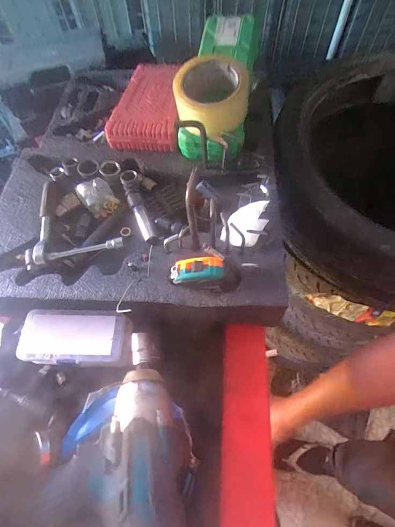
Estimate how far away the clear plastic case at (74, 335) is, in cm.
39.9
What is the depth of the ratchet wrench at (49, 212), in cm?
42.5
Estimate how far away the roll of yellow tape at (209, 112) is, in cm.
43.5
